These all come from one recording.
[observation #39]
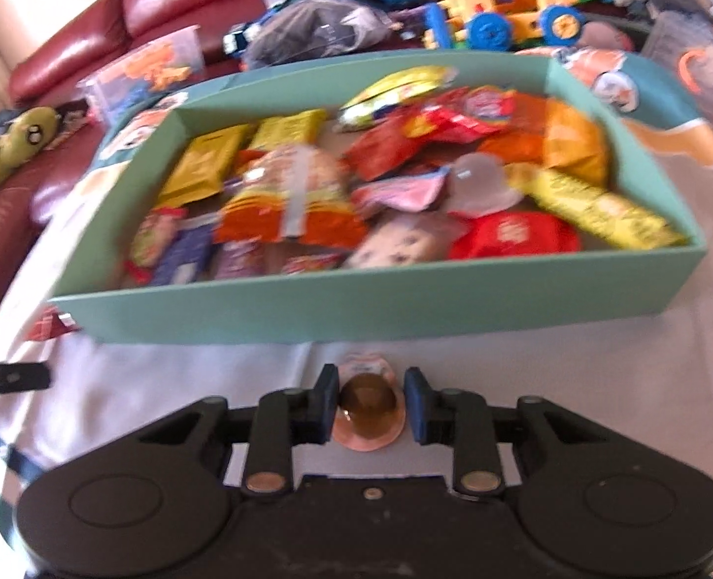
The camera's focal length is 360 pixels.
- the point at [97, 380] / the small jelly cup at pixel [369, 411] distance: 20 cm.
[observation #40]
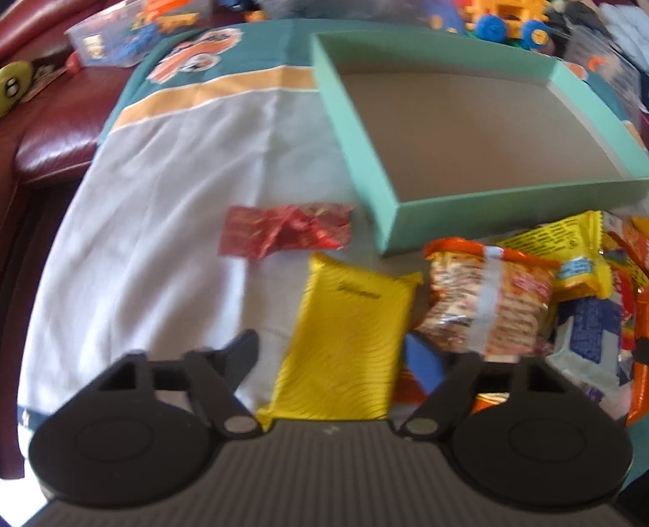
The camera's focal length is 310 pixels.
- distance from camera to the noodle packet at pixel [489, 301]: 14 cm.
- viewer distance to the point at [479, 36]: 42 cm.
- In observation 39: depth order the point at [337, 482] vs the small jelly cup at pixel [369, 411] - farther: The small jelly cup at pixel [369, 411].
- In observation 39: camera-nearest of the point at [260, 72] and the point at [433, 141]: The point at [433, 141].
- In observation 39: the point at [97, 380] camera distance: 20 cm.
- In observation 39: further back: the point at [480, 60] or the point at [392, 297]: The point at [480, 60].
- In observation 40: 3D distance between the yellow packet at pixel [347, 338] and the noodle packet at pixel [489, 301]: 7 cm.
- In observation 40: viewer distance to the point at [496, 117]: 28 cm.
